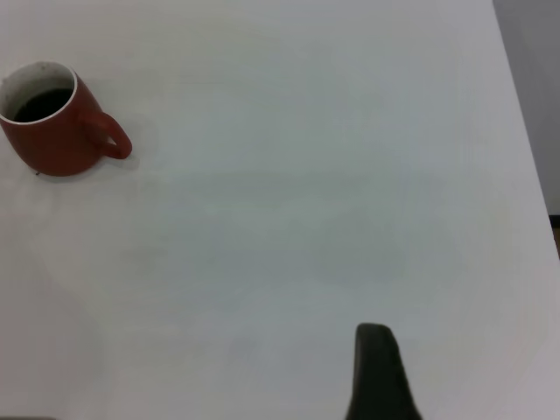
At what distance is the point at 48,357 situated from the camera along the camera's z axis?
0.461 meters

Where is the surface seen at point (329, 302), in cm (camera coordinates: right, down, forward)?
(5.0, 8.0, 48.7)

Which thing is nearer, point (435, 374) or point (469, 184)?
point (435, 374)

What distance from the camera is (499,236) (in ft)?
1.708

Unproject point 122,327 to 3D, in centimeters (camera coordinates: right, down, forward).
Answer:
(-13.6, 10.0, 47.4)

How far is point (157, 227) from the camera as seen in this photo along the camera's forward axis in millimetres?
521

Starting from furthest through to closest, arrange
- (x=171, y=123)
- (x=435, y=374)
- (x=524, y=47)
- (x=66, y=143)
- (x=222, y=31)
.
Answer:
(x=524, y=47) → (x=222, y=31) → (x=171, y=123) → (x=66, y=143) → (x=435, y=374)

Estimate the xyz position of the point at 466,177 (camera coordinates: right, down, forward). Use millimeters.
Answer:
(197, -39, 552)

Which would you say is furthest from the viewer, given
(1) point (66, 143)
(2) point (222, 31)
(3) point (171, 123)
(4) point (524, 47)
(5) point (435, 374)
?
(4) point (524, 47)

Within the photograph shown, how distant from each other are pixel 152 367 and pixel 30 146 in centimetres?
23.7

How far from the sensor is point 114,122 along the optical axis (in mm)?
518

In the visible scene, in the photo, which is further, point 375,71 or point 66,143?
point 375,71

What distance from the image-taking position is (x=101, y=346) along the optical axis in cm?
46.6

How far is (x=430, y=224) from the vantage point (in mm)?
526

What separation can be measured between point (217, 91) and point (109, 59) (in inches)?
5.33

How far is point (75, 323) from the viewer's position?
47.5 centimetres

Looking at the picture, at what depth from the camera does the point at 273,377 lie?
45.5 cm

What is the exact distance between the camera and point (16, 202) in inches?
20.98

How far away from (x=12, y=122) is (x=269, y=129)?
0.249 metres

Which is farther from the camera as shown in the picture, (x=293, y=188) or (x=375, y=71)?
(x=375, y=71)

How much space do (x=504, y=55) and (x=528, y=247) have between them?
0.250 meters

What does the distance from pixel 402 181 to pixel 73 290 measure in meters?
0.337

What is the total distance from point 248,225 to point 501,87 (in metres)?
0.334
